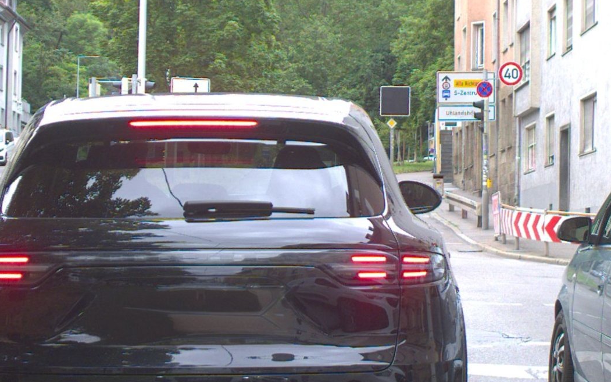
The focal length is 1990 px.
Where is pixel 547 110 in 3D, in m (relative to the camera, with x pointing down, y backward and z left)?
(-2.15, -53.84, -6.55)

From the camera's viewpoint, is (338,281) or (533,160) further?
(533,160)

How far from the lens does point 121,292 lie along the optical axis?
21.8 ft

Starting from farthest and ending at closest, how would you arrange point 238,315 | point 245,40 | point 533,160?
point 245,40 → point 533,160 → point 238,315

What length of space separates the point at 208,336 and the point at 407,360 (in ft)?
2.18

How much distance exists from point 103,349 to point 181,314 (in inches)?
11.0

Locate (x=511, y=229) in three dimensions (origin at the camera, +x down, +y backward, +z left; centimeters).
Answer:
(91, -4754, -490)

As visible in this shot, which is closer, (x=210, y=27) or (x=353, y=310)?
(x=353, y=310)

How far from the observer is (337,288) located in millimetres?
6575

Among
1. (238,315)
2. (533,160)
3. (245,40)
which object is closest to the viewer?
(238,315)

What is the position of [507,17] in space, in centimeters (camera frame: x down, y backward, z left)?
(-567, -6575, -666)

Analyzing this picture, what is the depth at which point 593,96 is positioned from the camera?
45.3 meters

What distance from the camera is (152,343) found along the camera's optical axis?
6.62 meters

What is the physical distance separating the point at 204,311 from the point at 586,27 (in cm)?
4189

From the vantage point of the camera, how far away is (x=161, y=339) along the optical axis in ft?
21.6

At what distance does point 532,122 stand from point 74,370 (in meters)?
50.8

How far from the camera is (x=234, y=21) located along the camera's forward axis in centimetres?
6295

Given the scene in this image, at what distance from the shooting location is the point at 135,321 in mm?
6641

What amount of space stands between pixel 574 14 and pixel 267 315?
42.7 meters

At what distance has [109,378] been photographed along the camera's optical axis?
22.1ft

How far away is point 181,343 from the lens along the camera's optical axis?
662 cm

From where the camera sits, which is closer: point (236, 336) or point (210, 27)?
point (236, 336)

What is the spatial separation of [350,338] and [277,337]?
246mm
